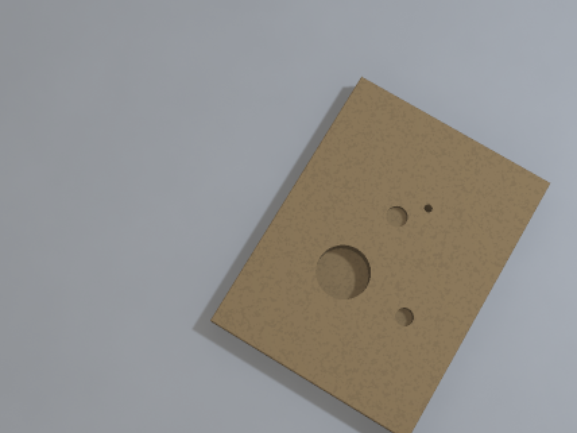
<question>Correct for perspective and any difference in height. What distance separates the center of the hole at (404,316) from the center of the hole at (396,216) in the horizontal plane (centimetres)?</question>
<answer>5.2 cm</answer>
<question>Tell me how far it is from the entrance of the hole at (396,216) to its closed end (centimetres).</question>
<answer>0.3 cm</answer>
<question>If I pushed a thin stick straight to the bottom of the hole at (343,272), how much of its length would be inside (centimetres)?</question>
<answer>1.0 cm</answer>
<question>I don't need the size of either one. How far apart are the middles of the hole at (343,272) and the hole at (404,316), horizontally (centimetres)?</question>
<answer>3.8 cm</answer>
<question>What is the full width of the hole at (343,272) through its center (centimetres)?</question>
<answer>2.8 cm</answer>
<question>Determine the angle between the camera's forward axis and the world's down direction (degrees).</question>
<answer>13 degrees</answer>
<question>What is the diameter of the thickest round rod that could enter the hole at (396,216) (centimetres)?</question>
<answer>1.1 cm</answer>
